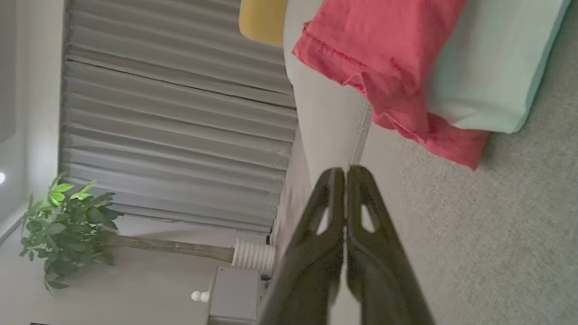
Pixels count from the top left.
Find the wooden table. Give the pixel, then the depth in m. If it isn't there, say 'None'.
None
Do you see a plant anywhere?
yes
